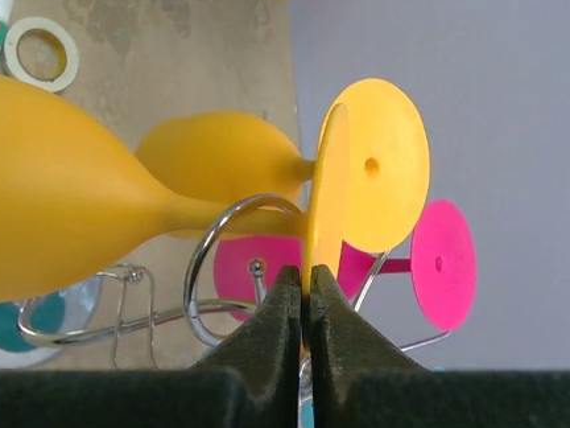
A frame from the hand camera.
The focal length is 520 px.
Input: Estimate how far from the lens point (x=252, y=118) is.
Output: approx. 28.7cm
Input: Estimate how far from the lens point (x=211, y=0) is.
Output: approx. 58.6cm
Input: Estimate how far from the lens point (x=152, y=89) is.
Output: approx. 53.3cm
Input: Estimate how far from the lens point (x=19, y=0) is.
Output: approx. 42.5cm
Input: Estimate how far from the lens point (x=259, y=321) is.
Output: approx. 10.1cm
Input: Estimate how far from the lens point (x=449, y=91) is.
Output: approx. 61.3cm
